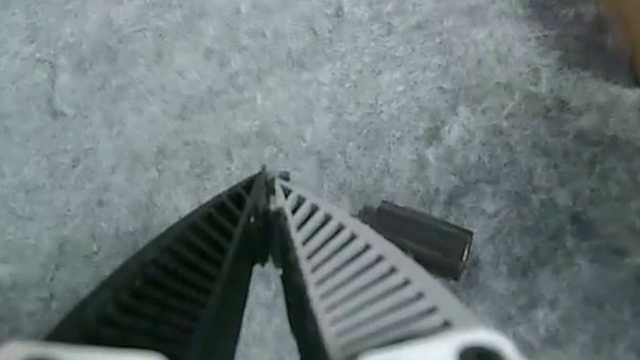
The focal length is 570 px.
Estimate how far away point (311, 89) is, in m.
0.254
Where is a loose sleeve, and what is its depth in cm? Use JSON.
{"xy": [417, 238], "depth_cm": 19.1}
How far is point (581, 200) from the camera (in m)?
0.202
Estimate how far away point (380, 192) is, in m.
0.217
